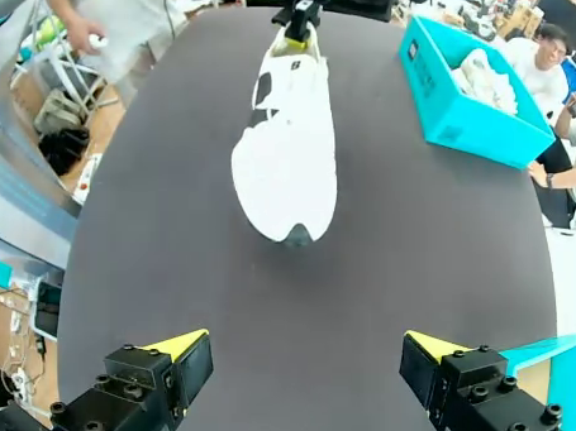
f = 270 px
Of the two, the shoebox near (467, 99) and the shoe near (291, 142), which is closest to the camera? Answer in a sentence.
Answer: The nearer to the camera, of the shoebox near (467, 99) and the shoe near (291, 142), is the shoe.
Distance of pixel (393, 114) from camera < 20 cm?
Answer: Nope.
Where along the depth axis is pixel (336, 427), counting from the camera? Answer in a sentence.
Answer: The photo places pixel (336, 427) at a depth of 26.8 cm.
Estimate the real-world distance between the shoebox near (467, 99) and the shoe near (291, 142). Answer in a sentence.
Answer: The distance separating the shoebox near (467, 99) and the shoe near (291, 142) is roughly 33.6 cm.
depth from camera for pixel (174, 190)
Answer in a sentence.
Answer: Looking through the camera, pixel (174, 190) is about 40.8 cm away.
